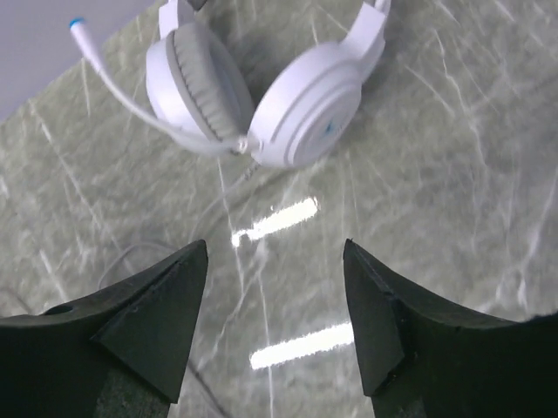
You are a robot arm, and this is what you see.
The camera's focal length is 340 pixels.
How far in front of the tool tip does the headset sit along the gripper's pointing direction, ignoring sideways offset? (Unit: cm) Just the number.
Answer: 12.3
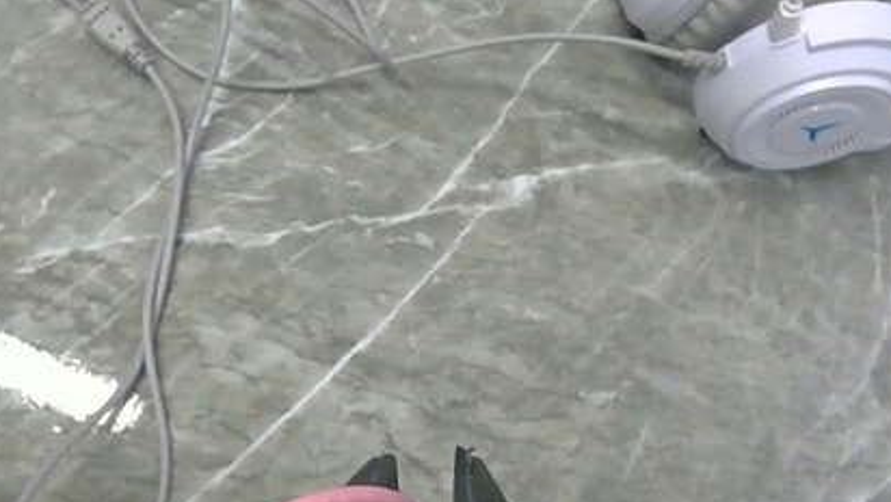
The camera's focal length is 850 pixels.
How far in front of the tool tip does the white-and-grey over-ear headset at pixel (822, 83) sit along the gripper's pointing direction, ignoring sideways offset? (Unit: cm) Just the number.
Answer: 23.8
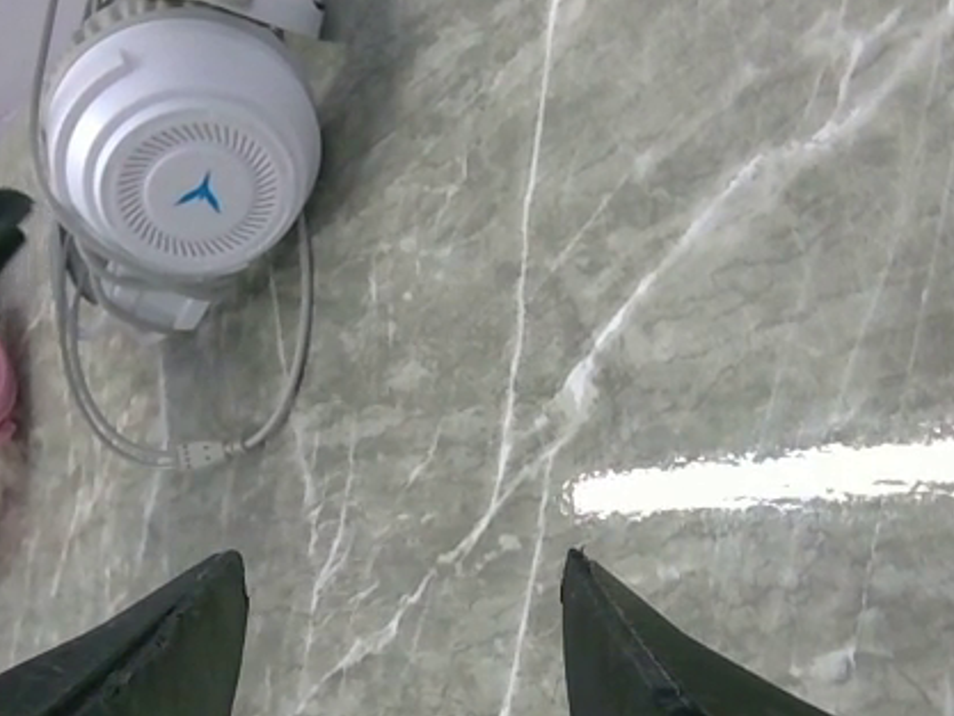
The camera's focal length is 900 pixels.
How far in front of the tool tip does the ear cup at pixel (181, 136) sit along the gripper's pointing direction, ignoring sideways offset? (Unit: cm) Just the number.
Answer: 19.9
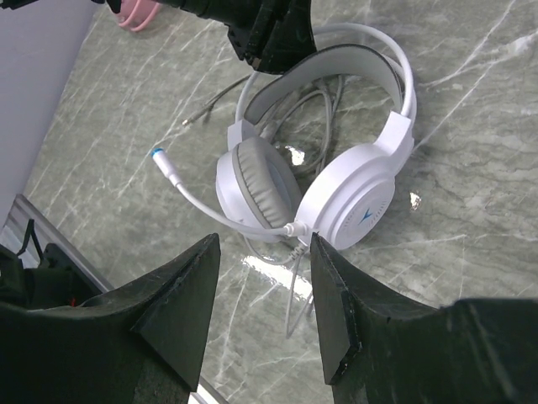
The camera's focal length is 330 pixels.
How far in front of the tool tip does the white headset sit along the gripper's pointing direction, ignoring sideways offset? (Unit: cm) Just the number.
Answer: 7.6
